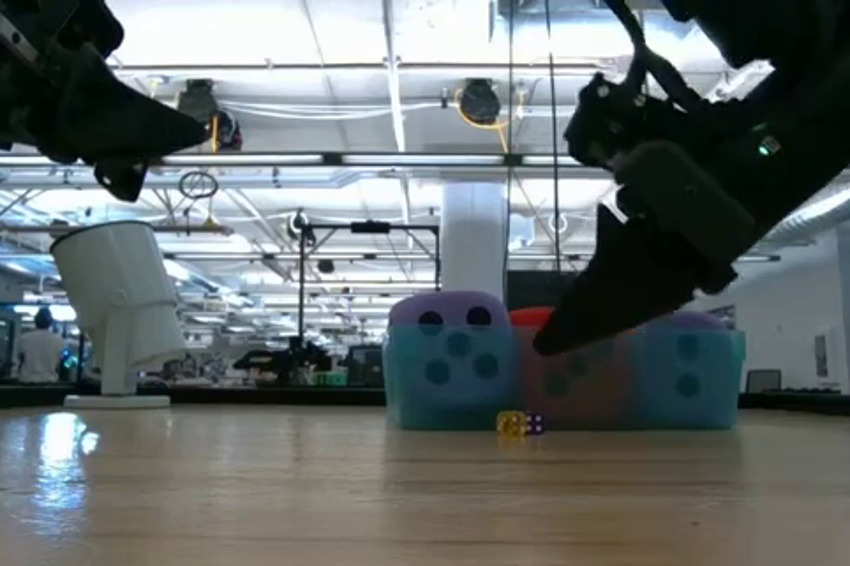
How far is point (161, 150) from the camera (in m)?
0.38
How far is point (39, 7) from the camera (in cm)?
31.4
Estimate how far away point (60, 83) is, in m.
0.34
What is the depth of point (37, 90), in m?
0.34
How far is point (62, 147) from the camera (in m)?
0.39
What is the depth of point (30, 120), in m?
0.35
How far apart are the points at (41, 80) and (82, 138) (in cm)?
3.6
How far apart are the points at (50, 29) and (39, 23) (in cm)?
0.6
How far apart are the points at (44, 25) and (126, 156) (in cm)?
8.7
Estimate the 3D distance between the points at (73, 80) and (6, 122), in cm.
5.8
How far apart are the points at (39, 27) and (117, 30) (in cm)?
5.7
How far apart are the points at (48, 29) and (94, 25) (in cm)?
3.6
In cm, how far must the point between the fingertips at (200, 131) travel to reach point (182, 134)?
1.3
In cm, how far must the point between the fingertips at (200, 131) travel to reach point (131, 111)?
4.1
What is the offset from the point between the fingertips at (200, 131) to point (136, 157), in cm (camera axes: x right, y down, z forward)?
-4.6, 1.4, 1.0
